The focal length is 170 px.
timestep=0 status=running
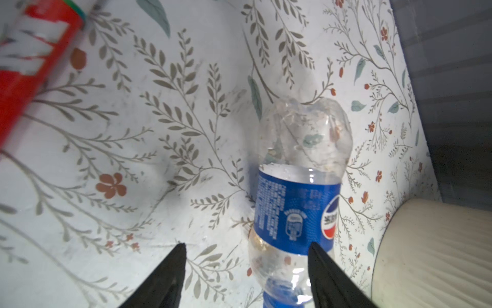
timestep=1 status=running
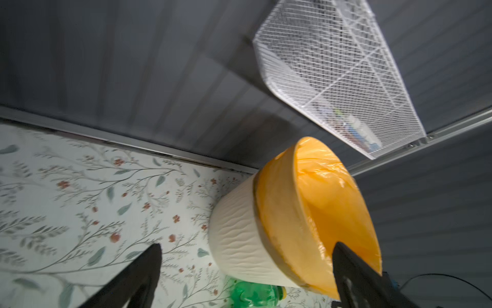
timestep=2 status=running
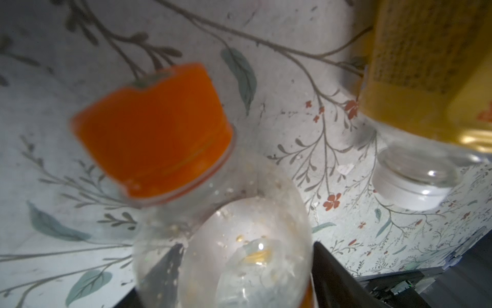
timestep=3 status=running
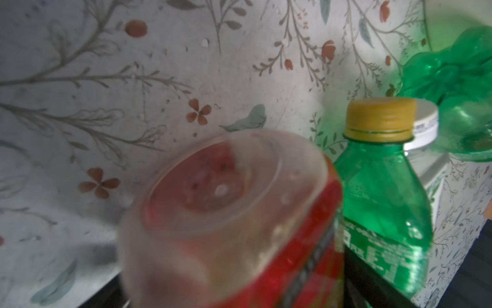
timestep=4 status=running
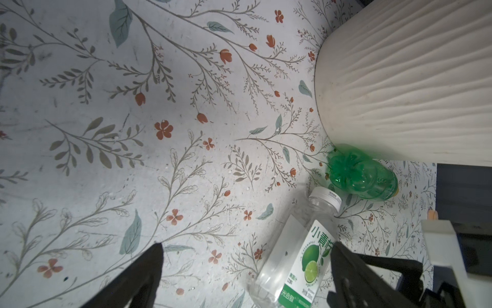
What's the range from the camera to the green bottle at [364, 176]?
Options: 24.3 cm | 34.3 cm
24.3 cm
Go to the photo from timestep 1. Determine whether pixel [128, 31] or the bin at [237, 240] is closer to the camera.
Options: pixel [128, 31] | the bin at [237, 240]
pixel [128, 31]
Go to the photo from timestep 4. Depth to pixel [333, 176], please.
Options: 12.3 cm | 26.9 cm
26.9 cm
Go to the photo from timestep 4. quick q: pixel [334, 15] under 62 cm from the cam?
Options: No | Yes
Yes
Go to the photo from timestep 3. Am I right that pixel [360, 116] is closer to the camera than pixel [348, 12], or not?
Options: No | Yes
Yes
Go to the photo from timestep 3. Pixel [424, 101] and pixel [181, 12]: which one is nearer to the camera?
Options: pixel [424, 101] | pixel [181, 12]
pixel [181, 12]
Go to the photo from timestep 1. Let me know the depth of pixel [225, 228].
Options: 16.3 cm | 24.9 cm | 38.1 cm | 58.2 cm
38.1 cm
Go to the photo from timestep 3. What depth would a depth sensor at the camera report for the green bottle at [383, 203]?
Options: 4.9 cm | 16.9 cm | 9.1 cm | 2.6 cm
9.1 cm
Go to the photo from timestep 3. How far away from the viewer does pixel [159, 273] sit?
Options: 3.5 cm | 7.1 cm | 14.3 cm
7.1 cm
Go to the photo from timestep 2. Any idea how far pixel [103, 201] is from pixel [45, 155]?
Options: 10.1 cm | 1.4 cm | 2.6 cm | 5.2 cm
2.6 cm
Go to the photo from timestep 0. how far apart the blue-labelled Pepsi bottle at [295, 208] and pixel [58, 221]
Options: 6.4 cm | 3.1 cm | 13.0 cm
13.0 cm
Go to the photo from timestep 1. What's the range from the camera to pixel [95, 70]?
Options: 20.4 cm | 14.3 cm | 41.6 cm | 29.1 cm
29.1 cm
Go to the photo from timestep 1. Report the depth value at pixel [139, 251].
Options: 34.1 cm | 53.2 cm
34.1 cm
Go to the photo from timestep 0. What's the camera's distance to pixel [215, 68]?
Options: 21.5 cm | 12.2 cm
12.2 cm
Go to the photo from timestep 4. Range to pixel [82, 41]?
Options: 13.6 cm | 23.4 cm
13.6 cm
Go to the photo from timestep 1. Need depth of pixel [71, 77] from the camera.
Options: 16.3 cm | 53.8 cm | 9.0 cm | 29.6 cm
29.6 cm
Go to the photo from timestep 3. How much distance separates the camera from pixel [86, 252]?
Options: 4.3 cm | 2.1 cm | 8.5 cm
8.5 cm
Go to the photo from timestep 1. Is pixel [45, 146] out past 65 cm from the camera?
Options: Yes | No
No
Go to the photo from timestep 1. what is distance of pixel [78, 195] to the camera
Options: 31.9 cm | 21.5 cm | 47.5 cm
31.9 cm
